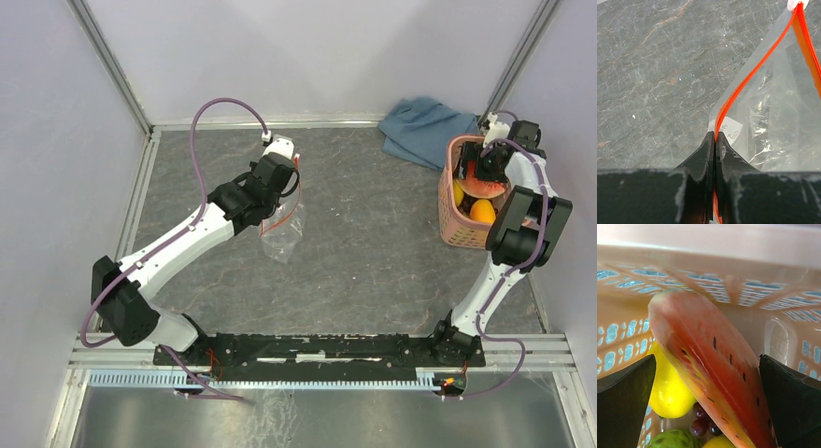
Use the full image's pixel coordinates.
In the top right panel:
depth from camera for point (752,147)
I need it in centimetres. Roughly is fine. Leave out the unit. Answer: 34
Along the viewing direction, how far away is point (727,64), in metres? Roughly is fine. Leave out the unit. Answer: 0.37
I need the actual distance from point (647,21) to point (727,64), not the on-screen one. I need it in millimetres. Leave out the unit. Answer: 238
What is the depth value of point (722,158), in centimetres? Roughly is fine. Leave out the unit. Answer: 9
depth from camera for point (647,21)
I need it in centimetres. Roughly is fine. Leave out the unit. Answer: 45
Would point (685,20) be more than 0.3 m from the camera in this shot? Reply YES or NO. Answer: YES
